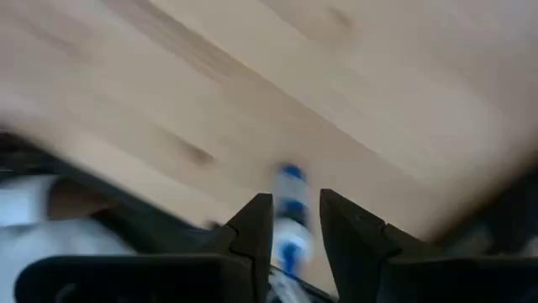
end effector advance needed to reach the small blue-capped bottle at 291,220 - 7.6 cm
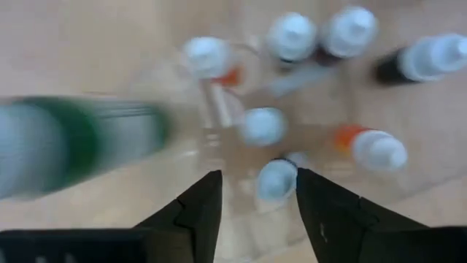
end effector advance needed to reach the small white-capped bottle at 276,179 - 0.9 cm
